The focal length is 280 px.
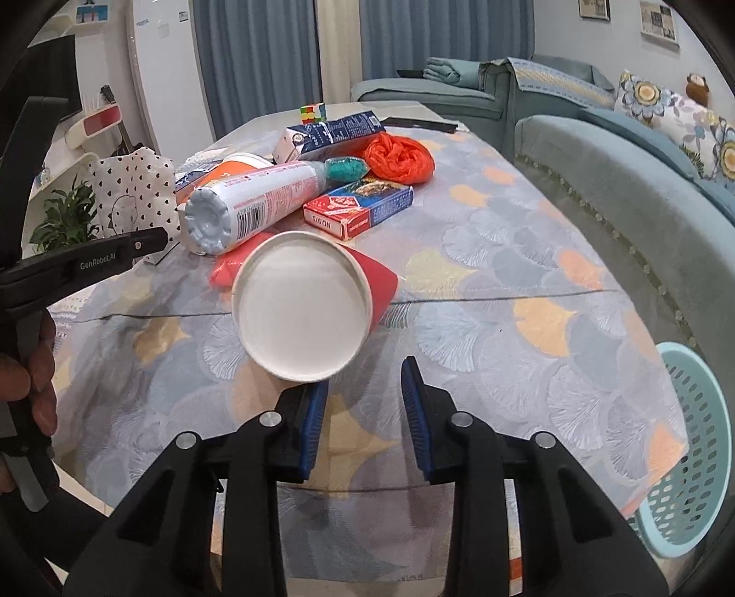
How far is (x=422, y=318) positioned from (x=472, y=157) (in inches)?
13.31

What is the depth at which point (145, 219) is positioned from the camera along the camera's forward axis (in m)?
0.157

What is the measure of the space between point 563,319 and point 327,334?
0.525 feet

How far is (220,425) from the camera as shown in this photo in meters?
0.122

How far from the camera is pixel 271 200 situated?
191mm

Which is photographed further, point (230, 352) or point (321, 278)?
point (230, 352)

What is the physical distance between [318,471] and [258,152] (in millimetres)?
526

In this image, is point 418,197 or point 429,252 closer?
point 429,252

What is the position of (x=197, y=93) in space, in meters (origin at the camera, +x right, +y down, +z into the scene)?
(-1.200, -1.450, 1.339)

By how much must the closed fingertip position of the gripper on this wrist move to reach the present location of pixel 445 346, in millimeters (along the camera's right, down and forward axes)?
(43, -9, 24)

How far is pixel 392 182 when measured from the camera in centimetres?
26.7

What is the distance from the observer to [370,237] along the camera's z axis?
230 millimetres

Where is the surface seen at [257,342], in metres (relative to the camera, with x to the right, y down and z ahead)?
(-0.037, 0.015, 0.089)

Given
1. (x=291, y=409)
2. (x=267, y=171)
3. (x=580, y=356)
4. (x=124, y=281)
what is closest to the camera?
(x=291, y=409)

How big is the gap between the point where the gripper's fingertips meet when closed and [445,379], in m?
0.041

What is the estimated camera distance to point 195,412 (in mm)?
127

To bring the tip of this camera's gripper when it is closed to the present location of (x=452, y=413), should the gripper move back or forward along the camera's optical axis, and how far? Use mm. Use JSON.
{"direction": "back", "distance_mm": 49}

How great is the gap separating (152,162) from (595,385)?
0.335m

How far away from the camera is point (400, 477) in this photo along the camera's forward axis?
0.344 feet

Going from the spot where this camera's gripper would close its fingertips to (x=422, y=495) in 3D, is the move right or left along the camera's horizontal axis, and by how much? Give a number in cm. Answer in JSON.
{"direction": "right", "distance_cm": 2.3}

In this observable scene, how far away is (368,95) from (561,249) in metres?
1.185

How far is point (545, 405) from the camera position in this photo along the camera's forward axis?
0.120 m

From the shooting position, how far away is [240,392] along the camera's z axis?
0.137 meters

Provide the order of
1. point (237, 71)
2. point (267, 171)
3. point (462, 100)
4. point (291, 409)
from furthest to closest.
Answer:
point (237, 71) → point (462, 100) → point (267, 171) → point (291, 409)

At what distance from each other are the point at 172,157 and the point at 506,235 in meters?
2.194

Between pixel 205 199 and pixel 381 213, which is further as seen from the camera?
pixel 381 213

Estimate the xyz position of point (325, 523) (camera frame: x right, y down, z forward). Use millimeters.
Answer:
(-17, 95, 90)
